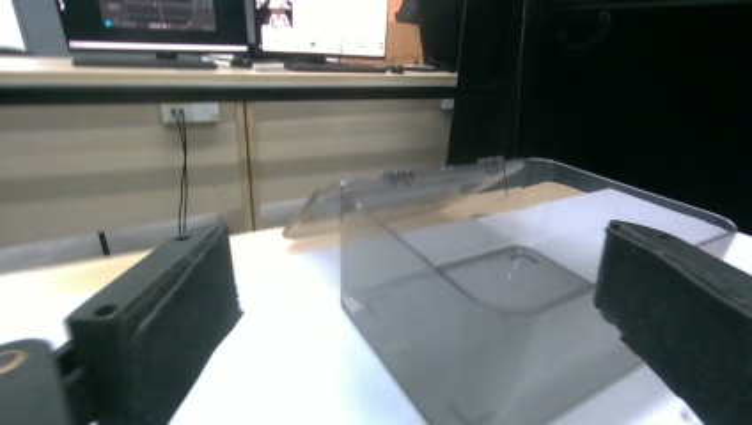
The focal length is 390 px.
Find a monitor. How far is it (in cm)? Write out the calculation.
Pixel: (320, 29)
Edges: (256, 29), (385, 29)
Size in the image = 385 − 256 = 129 px
Real size ≈ 58.3 cm
Distance from the camera = focal length × real size ÷ size in the image = 390 × 58.3 ÷ 129 = 176.3 cm
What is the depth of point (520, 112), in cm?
140.5
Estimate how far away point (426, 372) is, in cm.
21.0
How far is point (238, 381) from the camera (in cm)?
23.5
